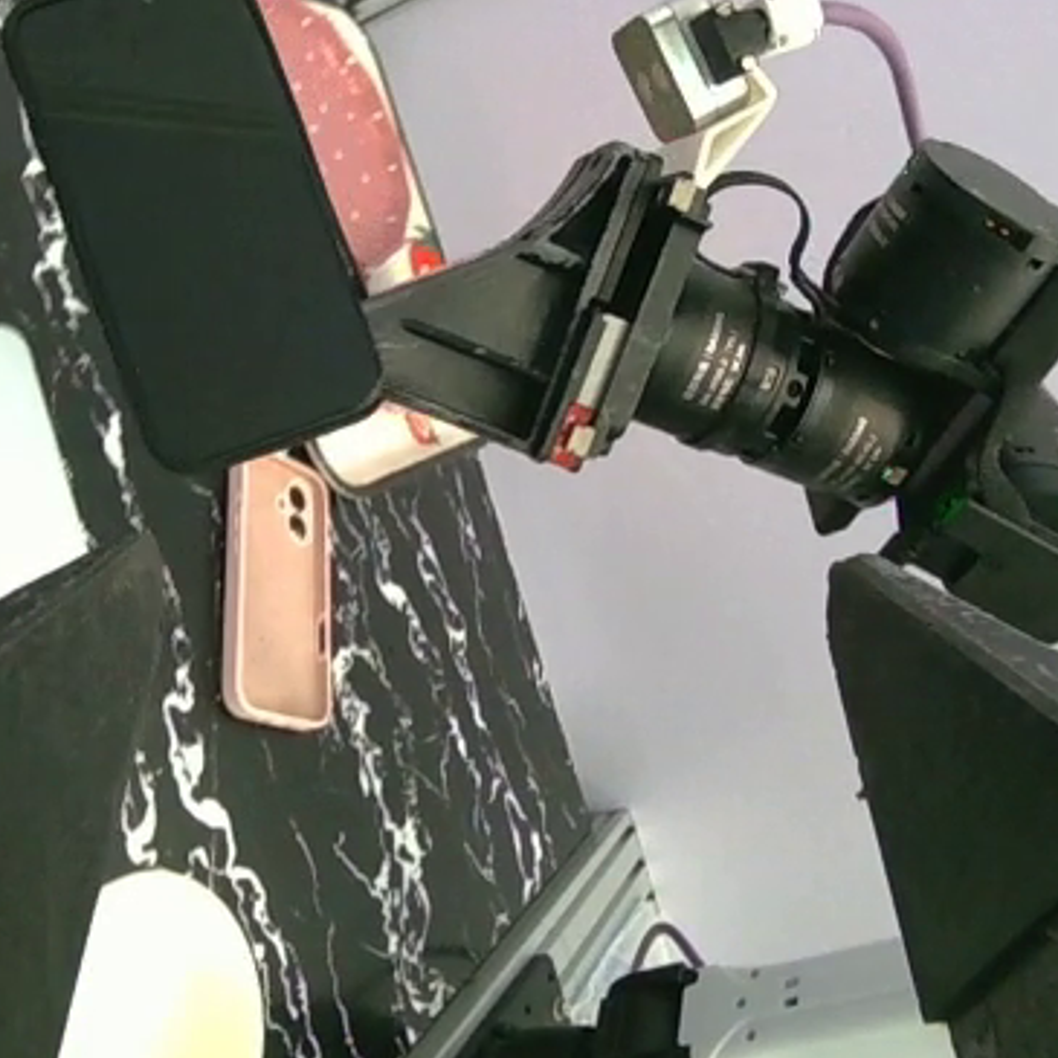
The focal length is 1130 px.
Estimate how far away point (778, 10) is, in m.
0.348
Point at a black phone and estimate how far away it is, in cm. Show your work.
Position in the image: (210, 253)
Edge pixels: (77, 254), (313, 166)
Span in the image = √((313 - 77)² + (254 - 166)²) = 252 px
True span ≈ 7.1 cm
Depth = focal length · true span / span in the image = 1130 · 7.1 / 252 = 31.8 cm
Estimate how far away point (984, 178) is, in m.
0.338
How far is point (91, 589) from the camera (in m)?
0.122
